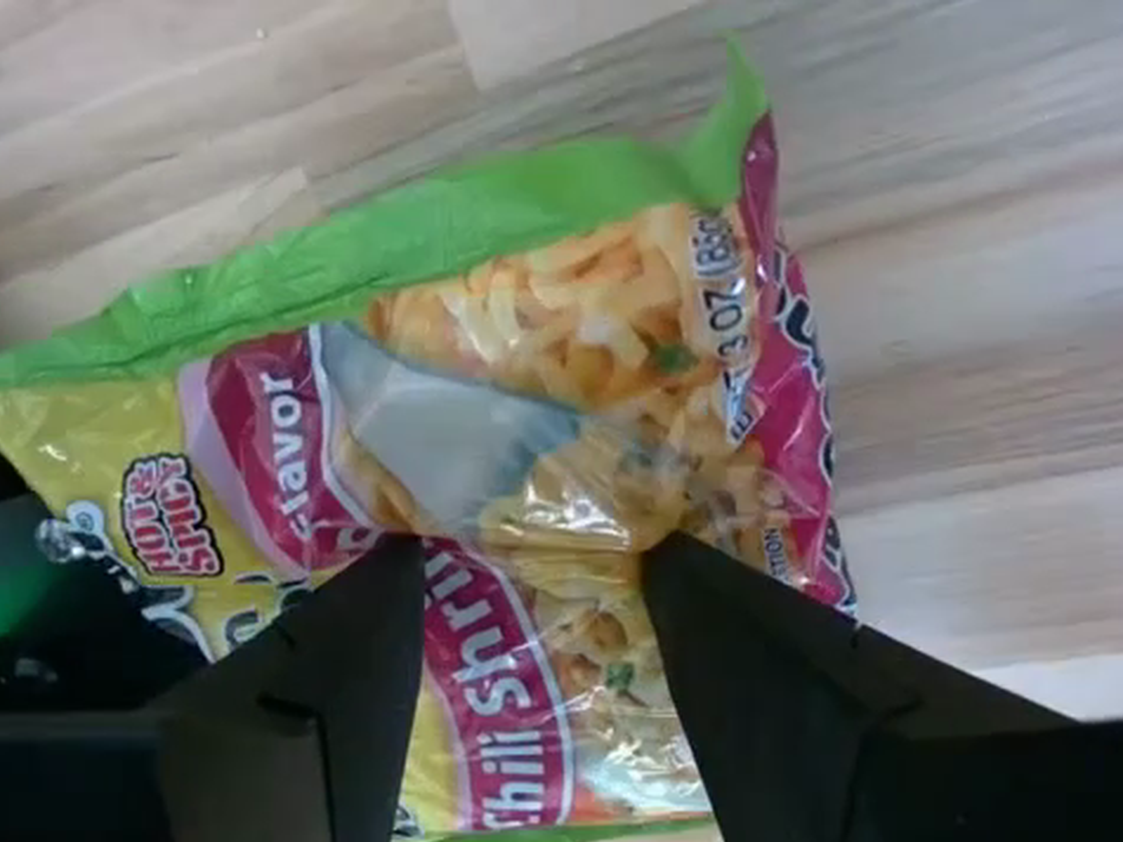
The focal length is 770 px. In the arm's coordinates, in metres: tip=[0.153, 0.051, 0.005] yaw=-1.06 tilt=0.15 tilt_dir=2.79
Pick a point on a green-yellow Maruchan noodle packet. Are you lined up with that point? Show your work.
Green-yellow Maruchan noodle packet: at (532, 404)
Spot straight below the gripper: (540, 566)
Error right in the picture ≈ -0.002 m
Error up in the picture ≈ 0.027 m
Picture right, in the arm's axes = (cos(yaw), sin(yaw)) = (cos(-1.06), sin(-1.06)) = (0.489, -0.872)
Picture up, in the arm's axes = (-sin(yaw), cos(yaw)) = (0.872, 0.489)
Move = error right · picture right + error up · picture up = -0.002 · (0.489, -0.872) + 0.027 · (0.872, 0.489) = (0.023, 0.015) m
New position = tip + move = (0.153, 0.051) + (0.023, 0.015) = (0.176, 0.066) m
Length of the move = √(0.023² + 0.015²) = 0.027 m
Lined up (within 0.02 m)? 0.027 ≥ 0.02, so no
